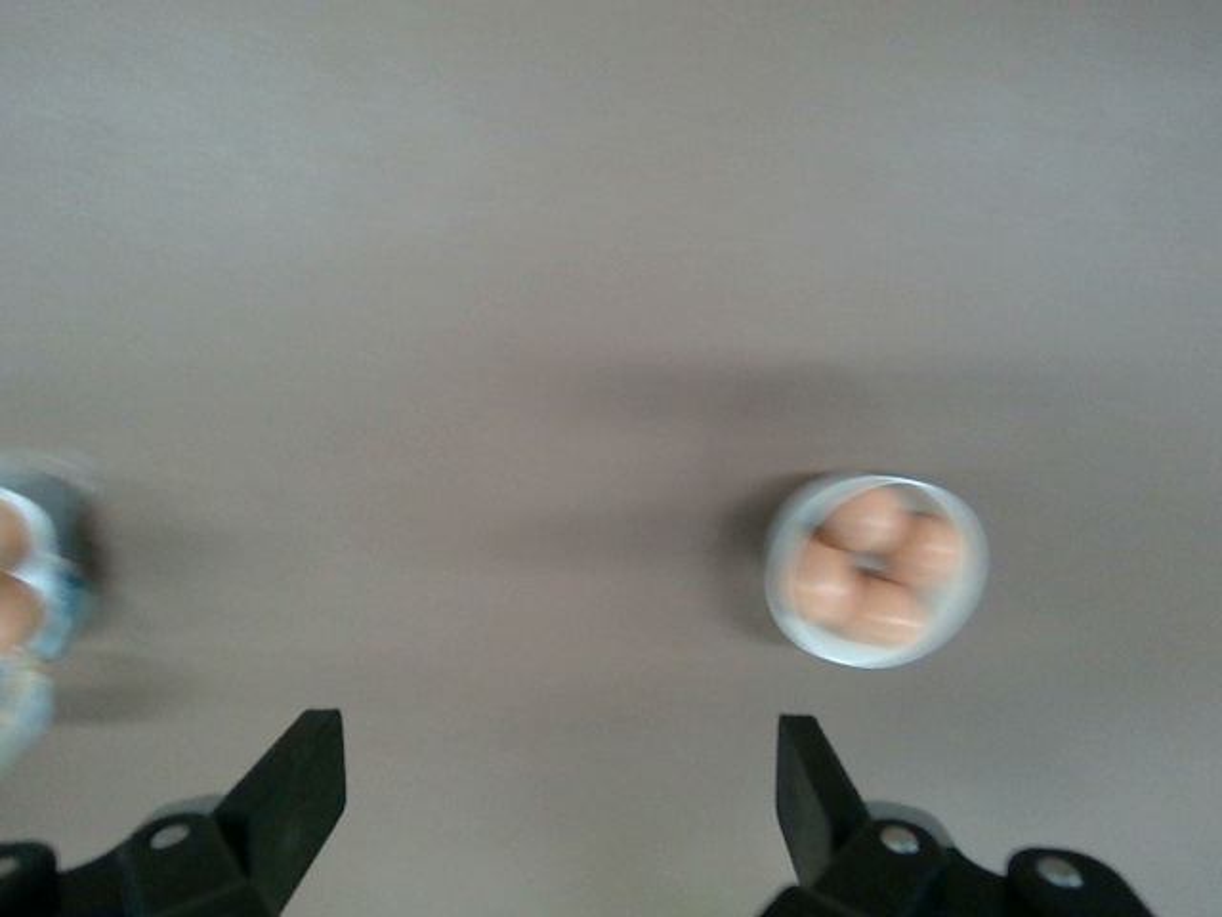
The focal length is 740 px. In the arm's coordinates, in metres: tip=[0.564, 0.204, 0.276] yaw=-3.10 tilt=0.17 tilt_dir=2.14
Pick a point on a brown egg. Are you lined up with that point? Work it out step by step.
Brown egg: pixel (927, 554)
Going straight down, the gripper lands at: (549, 439)
Offset right in the picture ≈ 0.213 m
Offset up in the picture ≈ -0.065 m
Picture right, in the arm's axes = (cos(yaw), sin(yaw)) = (cos(-3.10), sin(-3.10)) = (-0.999, -0.042)
Picture up, in the arm's axes = (-sin(yaw), cos(yaw)) = (0.042, -0.999)
Move = offset right × picture right + offset up × picture up = 0.213 × (-0.999, -0.042) + (-0.065) × (0.042, -0.999) = (-0.216, 0.056) m
New position = tip + move = (0.564, 0.204) + (-0.216, 0.056) = (0.348, 0.260) m
Distance to move = √((-0.216)² + 0.056²) = 0.223 m
Lined up (within 0.02 m)? 0.223 ≥ 0.02, so no
